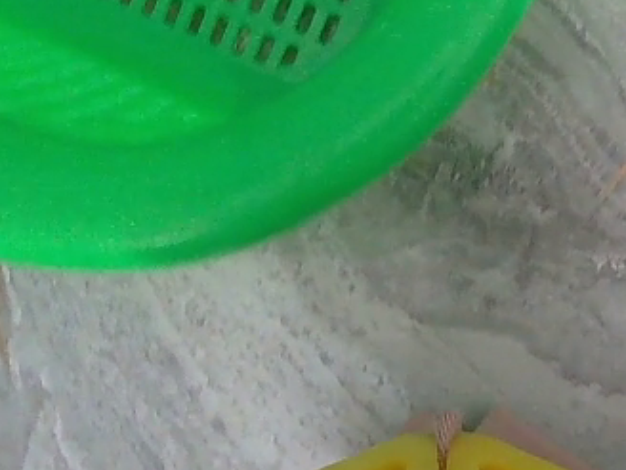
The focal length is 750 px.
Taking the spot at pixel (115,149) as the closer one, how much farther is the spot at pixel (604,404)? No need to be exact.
Depth difference is 3 inches.

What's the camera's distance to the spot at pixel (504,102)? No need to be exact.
Looks like 7 inches.

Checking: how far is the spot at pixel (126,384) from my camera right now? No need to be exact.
Roughly 8 inches.

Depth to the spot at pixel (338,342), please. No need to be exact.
About 8 inches from the camera.

